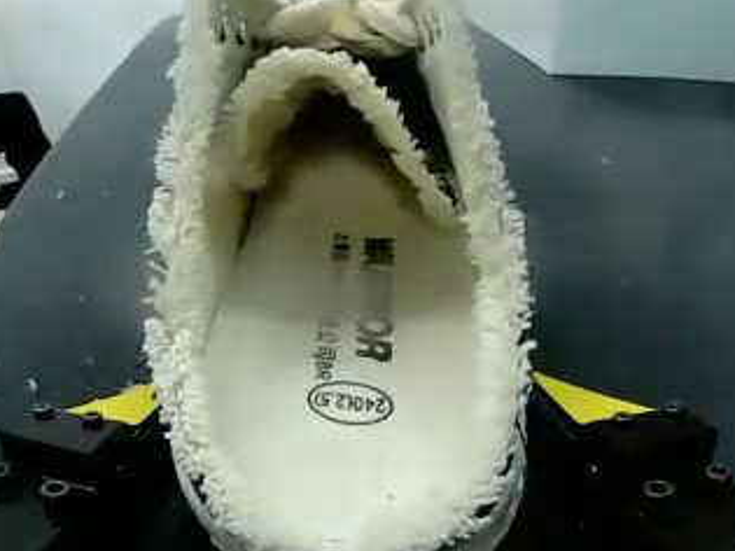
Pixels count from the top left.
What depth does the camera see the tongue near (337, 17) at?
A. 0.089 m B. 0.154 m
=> B
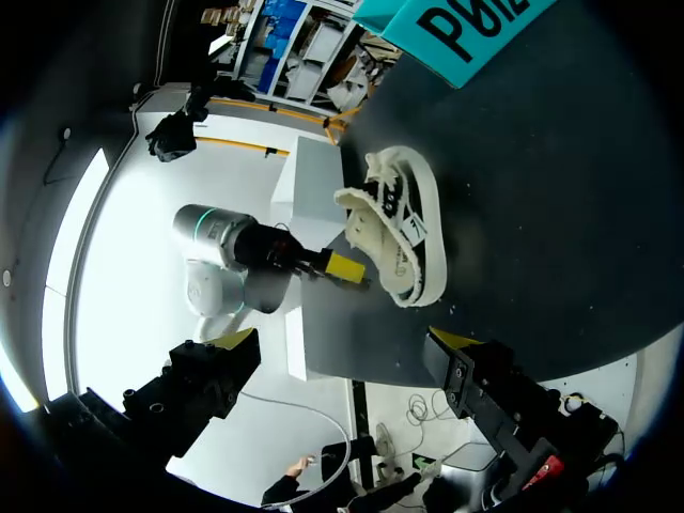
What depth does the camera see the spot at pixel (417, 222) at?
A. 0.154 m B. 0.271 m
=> B
